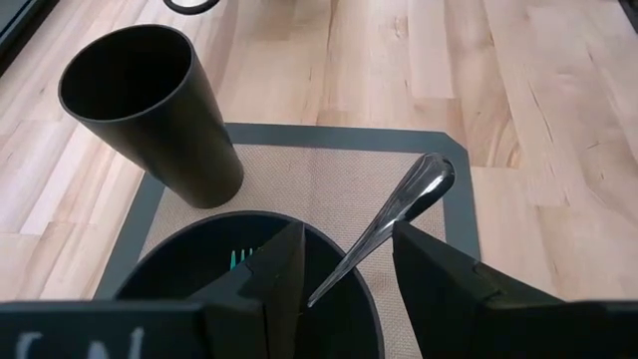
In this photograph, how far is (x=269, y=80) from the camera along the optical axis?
1.144 ft

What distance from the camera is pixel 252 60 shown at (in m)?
0.366

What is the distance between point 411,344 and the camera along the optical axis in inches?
8.62

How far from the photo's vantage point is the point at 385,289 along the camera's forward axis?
0.778 feet

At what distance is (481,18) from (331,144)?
25.0 cm

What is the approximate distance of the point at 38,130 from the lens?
337 millimetres

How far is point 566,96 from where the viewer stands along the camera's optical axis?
1.027 feet

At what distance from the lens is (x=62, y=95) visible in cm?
17.2

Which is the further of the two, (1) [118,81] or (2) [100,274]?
(2) [100,274]

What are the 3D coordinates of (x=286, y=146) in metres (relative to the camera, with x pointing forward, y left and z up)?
(0.305, 0.033, 0.035)

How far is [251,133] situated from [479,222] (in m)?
0.219

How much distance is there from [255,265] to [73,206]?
30.0cm

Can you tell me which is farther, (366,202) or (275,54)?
(275,54)

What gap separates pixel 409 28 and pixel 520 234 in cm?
26.0

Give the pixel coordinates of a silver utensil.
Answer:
(404,203)

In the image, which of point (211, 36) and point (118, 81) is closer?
point (118, 81)

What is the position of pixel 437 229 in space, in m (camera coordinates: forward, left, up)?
(0.257, -0.092, -0.037)

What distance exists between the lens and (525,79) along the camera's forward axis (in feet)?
1.073
